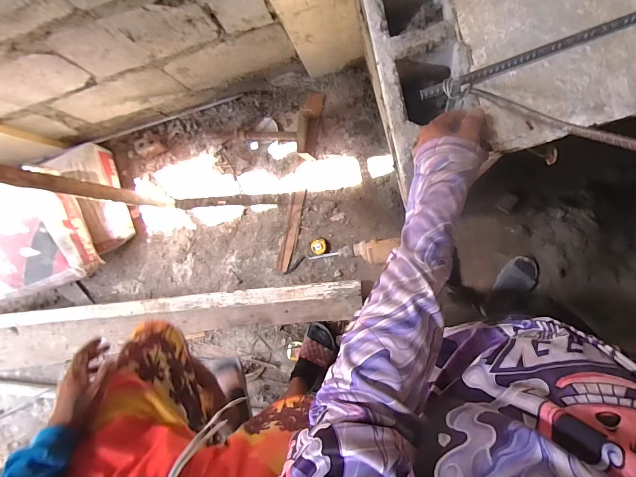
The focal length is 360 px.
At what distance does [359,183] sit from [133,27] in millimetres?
749

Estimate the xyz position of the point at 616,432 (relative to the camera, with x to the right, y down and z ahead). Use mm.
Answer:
(203, 132, 225)

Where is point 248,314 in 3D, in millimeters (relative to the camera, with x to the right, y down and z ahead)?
(-234, 260, 1247)

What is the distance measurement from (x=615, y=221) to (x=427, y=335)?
102.0cm

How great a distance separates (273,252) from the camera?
50.46 inches

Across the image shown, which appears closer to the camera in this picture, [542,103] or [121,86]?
[542,103]

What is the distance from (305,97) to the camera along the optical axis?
1261 mm

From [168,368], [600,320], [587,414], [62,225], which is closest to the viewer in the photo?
[587,414]

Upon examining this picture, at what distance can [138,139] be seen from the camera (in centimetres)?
136.2

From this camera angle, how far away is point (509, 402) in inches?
11.06

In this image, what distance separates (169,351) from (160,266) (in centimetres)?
70.6

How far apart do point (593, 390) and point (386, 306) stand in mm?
171

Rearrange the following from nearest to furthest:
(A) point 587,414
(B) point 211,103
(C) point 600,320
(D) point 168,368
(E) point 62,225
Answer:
1. (A) point 587,414
2. (D) point 168,368
3. (C) point 600,320
4. (E) point 62,225
5. (B) point 211,103

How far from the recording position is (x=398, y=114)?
43.7 cm

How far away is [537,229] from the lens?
1.07 meters

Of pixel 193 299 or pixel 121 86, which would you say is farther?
pixel 193 299

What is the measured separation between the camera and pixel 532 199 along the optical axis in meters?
1.07

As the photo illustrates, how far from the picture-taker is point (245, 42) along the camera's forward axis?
1045mm

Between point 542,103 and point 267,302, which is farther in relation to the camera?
point 267,302

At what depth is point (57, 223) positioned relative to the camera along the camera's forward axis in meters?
1.19

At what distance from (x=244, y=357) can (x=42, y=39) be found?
103.7 cm

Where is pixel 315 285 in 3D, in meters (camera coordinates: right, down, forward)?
(-0.004, 0.154, 1.184)

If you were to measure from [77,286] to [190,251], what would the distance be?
0.44m
